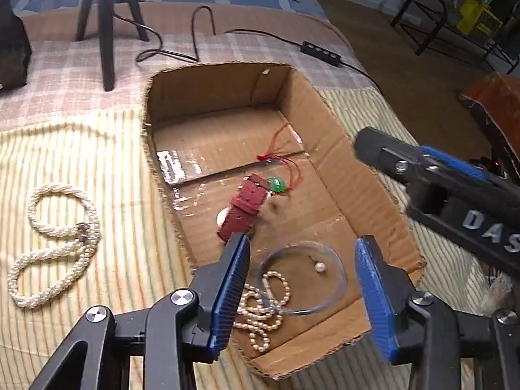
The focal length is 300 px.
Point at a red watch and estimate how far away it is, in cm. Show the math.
Position in the image: (255, 189)
Edges: (228, 239), (260, 176)
Size in pixels = sqrt((260 - 228)^2 + (239 - 176)^2) = 71 px
Real size: about 5.3 cm
Depth = focal length * real size / size in pixels = 300 * 5.3 / 71 = 22.4 cm
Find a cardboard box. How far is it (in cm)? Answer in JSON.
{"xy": [212, 115], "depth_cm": 30.7}
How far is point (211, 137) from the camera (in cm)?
29.1
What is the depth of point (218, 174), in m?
0.272
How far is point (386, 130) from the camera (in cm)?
41.7
